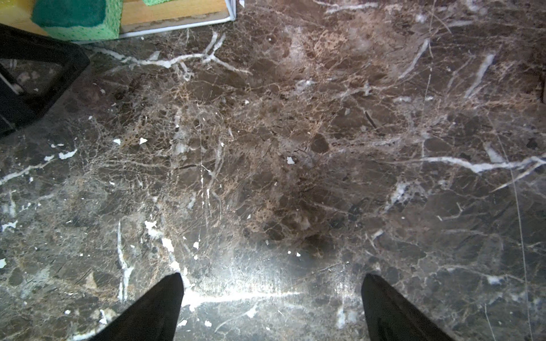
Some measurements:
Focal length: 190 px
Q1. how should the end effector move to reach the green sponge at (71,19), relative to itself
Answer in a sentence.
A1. Seen from the gripper's frame, the fingertips reach the green sponge at (71,19) by moving 18.3 cm left, 12.9 cm up and 15.1 cm forward.

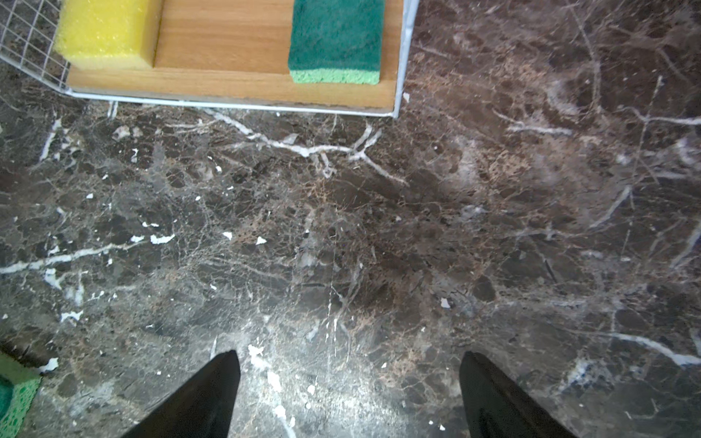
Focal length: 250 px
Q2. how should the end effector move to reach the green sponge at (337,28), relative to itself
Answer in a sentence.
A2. Seen from the gripper's frame, the fingertips reach the green sponge at (337,28) by moving 0.9 cm left, 12.8 cm up and 16.2 cm forward.

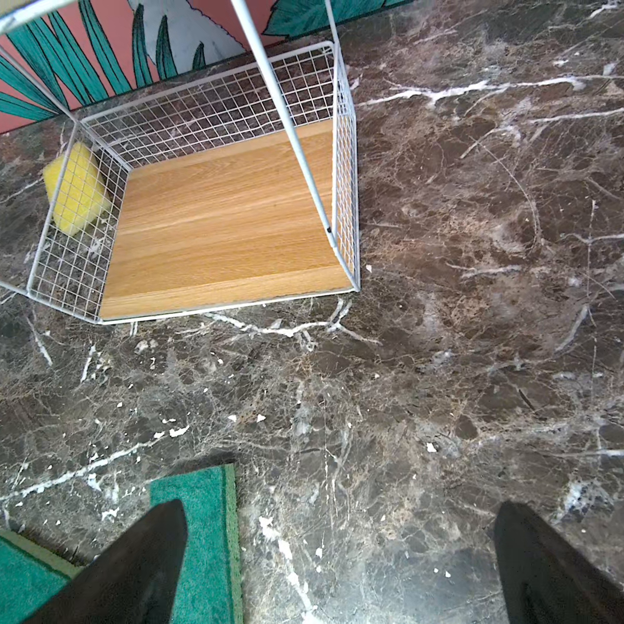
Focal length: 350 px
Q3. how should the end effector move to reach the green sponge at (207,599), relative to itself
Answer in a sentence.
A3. Seen from the gripper's frame, the fingertips reach the green sponge at (207,599) by moving 9.9 cm left, 20.8 cm down and 8.7 cm forward.

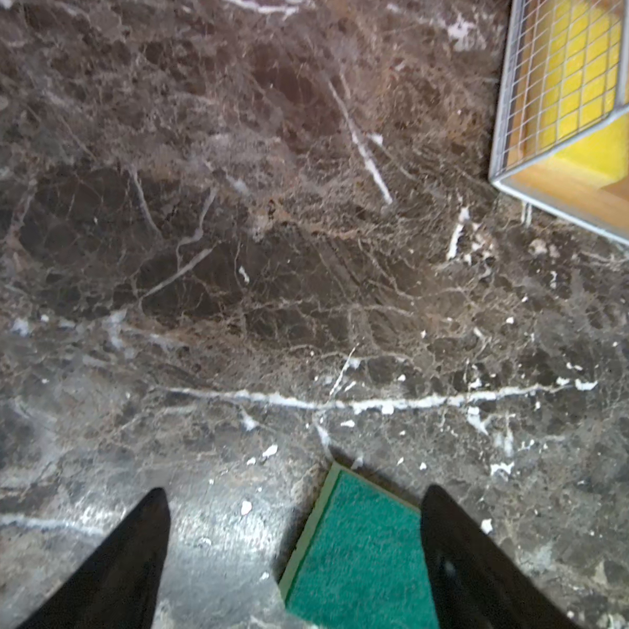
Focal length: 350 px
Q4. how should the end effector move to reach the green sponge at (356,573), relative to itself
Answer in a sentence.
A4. Seen from the gripper's frame, the fingertips reach the green sponge at (356,573) by moving 3.4 cm right, 11.6 cm down and 4.5 cm forward.

